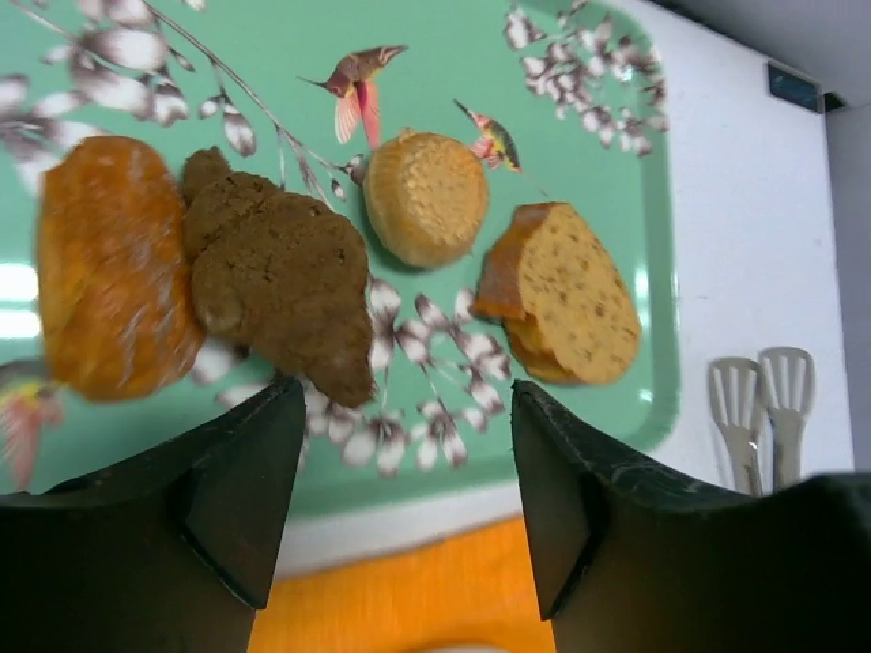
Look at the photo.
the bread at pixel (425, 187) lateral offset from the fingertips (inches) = right by 0.2
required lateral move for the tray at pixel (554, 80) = right
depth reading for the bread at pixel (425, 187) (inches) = 9.9
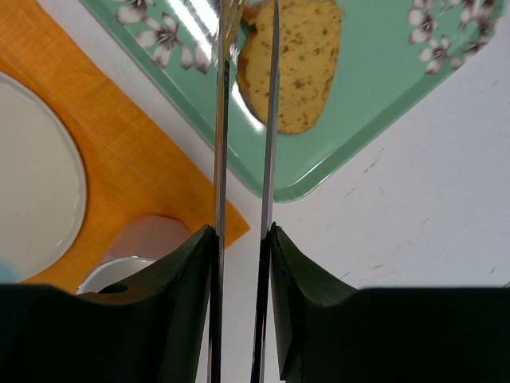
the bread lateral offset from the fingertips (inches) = right by 2.0
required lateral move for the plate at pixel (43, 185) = left
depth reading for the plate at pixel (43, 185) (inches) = 11.0
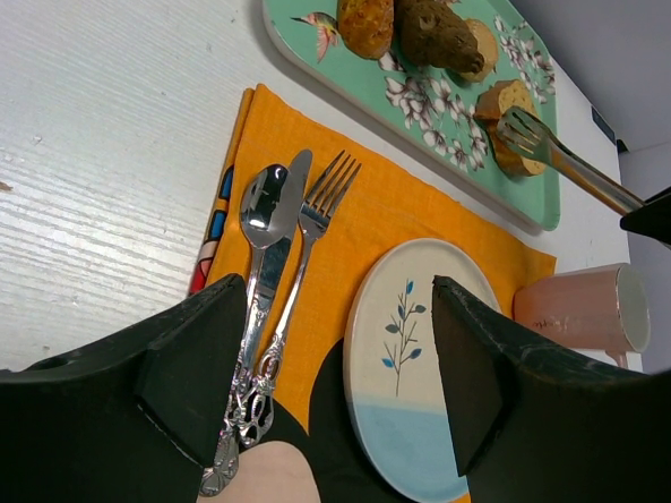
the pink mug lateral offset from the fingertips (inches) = right by 8.8
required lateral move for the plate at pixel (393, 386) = right
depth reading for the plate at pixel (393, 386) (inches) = 13.0
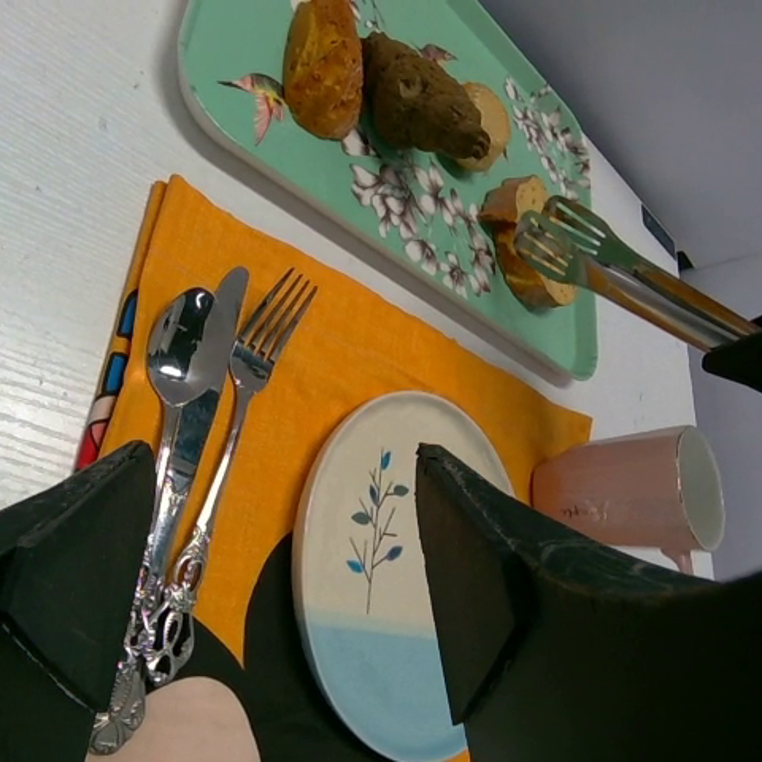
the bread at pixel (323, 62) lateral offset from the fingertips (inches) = right by 0.5
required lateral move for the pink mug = right
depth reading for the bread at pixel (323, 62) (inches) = 14.4
